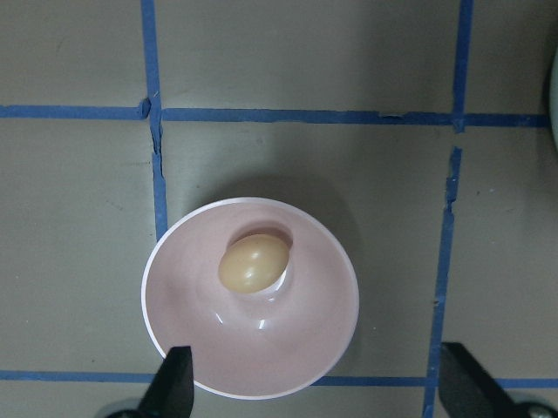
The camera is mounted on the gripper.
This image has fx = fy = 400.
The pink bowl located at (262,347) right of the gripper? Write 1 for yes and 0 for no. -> 0
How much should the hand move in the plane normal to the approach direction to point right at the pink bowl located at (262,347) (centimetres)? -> Move 2.9 cm left and 7.1 cm down.
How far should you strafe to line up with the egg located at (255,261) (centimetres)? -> Best guess: 3.3 cm left.
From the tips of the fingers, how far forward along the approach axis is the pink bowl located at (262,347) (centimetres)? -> 15.7 cm ahead.
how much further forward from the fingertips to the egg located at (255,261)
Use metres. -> Roughly 0.144 m ahead of the tips.
